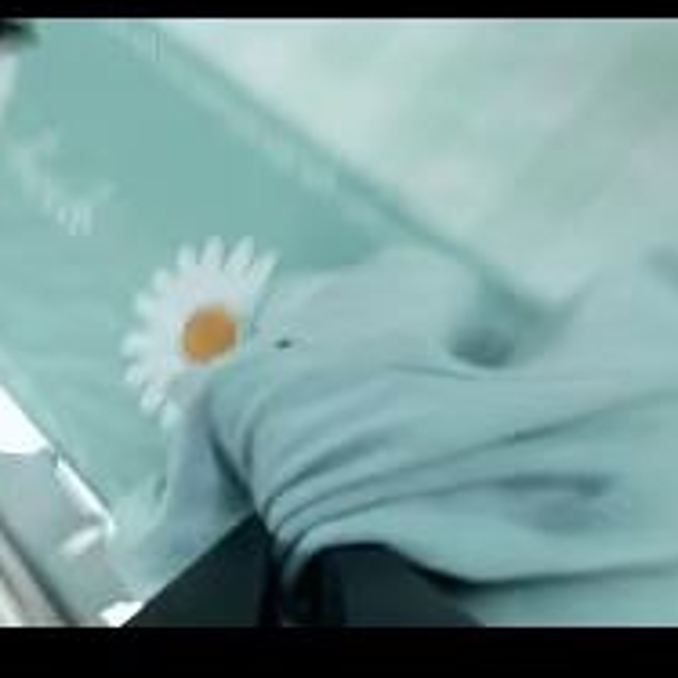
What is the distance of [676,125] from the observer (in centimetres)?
41.4

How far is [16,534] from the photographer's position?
526 mm

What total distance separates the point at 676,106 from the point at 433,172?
120 millimetres

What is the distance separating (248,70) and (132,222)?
0.121 meters

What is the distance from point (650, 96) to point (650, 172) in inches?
1.59

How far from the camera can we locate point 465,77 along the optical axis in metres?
0.466

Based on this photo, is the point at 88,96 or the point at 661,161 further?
the point at 88,96

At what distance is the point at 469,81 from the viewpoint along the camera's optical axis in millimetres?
464

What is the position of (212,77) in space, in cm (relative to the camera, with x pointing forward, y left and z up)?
(53.2, 8.1, 16.7)

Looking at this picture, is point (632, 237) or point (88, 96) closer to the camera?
point (632, 237)

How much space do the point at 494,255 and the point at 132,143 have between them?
259 millimetres

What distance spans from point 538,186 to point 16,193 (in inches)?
14.25

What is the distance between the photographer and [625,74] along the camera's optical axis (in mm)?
431

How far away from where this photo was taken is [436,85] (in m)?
0.471

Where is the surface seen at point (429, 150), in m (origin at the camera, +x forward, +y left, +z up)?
(0.463, -0.049, 0.103)

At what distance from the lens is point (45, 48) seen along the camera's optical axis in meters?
0.597

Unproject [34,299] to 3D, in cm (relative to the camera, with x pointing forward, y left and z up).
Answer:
(55.5, 20.7, 2.7)

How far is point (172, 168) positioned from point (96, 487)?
0.208 m

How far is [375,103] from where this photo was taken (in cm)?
48.3

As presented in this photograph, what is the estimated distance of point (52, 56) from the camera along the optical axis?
23.31 inches
